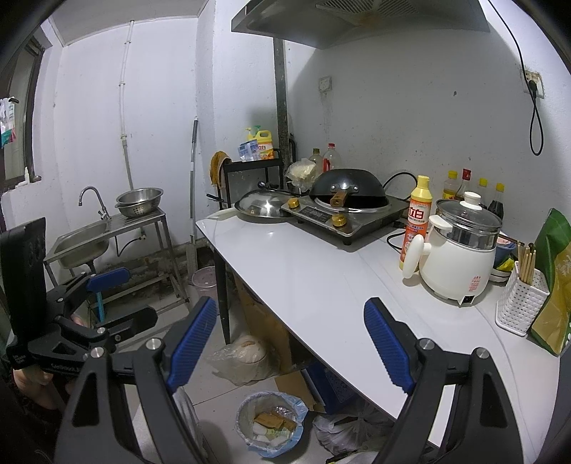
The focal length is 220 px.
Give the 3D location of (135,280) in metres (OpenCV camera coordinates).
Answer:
(-1.259, 0.346, 1.437)

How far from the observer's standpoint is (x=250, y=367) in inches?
32.94

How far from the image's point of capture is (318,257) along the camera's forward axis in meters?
0.580

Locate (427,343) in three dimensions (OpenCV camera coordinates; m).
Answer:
(0.059, 0.045, 0.072)

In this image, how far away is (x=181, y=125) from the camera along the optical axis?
1.340m

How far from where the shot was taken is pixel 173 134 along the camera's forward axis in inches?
52.48

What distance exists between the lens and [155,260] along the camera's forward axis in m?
1.526

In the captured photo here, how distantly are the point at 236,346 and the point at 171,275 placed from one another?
0.871m

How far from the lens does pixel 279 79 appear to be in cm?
107.5

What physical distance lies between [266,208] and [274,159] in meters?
0.496

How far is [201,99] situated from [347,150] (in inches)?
42.87

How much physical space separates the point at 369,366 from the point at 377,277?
245 mm

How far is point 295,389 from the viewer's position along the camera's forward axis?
0.620 m

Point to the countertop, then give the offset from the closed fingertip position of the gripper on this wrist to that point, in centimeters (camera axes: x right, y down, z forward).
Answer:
[321, 271], offset (7.7, 4.4, 39.2)

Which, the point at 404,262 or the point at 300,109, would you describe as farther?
the point at 300,109

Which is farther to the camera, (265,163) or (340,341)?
(265,163)

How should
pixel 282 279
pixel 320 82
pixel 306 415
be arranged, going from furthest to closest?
pixel 320 82, pixel 306 415, pixel 282 279

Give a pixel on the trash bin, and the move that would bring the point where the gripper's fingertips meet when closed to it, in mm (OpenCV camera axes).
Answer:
(269, 423), offset (-71, 633, 448)

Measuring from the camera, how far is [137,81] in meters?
0.983
